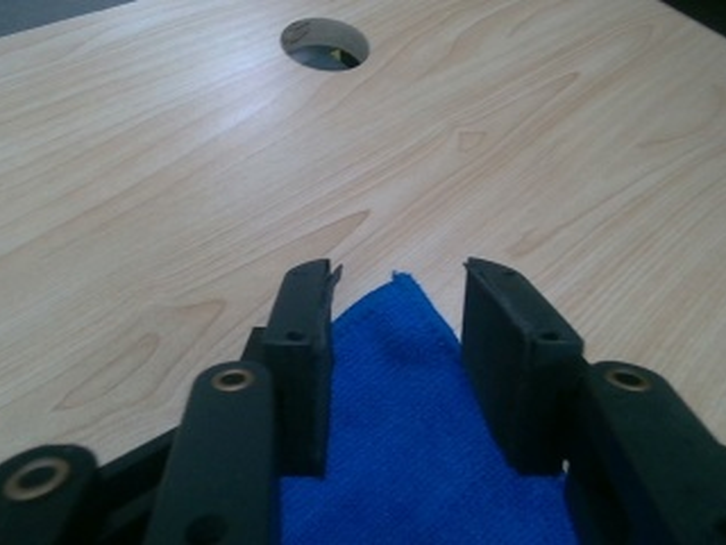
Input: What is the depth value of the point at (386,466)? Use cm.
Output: about 14.9 centimetres
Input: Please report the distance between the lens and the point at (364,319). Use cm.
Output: about 16.0 centimetres
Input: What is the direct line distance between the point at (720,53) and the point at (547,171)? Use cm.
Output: about 20.1 centimetres
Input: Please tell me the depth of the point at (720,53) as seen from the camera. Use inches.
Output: about 13.2 inches
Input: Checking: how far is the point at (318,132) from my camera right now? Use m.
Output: about 0.232 metres
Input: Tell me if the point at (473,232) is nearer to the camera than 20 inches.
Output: yes
